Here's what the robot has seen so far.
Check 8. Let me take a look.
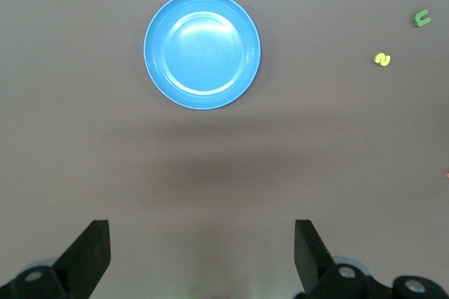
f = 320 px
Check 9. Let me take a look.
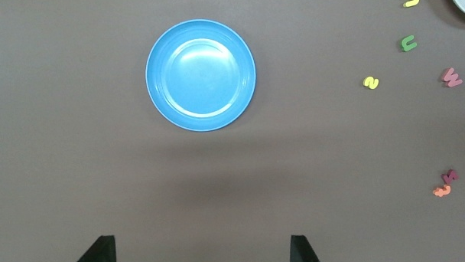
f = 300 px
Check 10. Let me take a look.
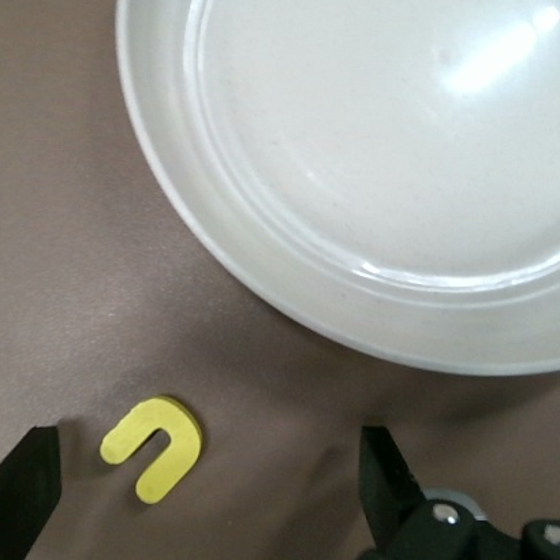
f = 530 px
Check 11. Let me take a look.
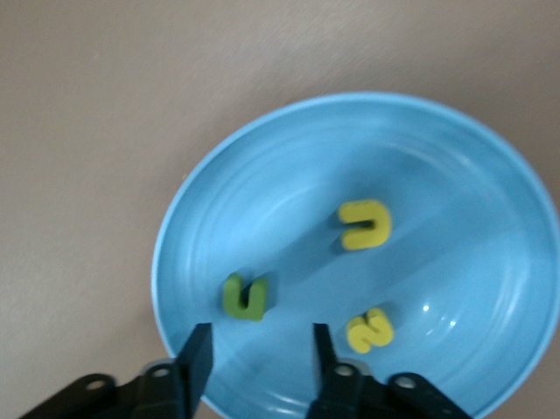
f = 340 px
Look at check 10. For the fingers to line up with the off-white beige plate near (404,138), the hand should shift 6.2 cm to the right.
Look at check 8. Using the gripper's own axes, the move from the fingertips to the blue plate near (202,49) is 2.6 cm to the left, 13.1 cm up and 39.4 cm forward.
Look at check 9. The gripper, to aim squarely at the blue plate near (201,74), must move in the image up.
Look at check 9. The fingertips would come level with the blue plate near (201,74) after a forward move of 39.4 cm.
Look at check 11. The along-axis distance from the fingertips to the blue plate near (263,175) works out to 0.8 cm.
